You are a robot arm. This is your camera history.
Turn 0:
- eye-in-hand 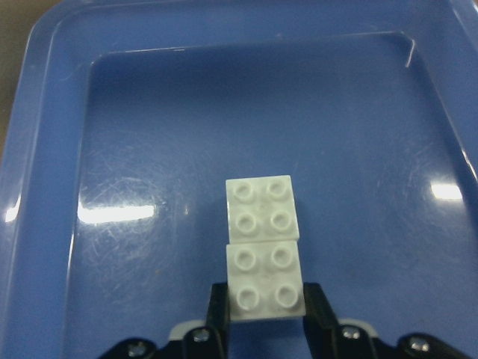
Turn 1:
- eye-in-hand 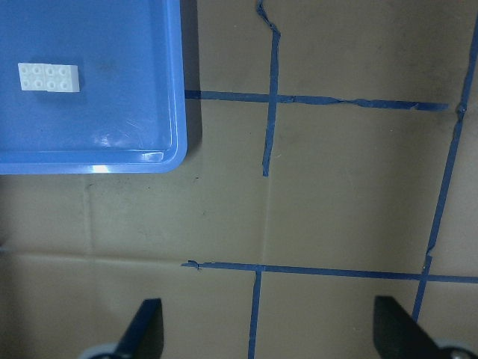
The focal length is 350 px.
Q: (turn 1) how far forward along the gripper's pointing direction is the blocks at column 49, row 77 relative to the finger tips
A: Around 272 millimetres forward.
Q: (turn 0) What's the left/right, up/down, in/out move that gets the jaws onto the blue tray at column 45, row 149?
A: Head 112 millimetres to the left, 73 millimetres up and 23 millimetres forward.
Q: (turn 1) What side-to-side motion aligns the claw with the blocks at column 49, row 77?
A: Estimate: 244 millimetres to the left.
